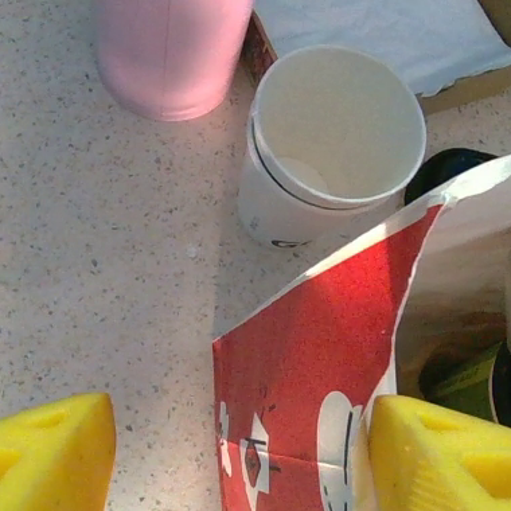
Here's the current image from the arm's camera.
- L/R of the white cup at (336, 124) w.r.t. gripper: Right.
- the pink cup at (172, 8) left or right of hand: Left.
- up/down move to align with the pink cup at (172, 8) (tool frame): Up 5.2 cm.
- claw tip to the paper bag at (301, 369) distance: 4.4 cm.
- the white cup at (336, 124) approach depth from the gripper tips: 23.8 cm.
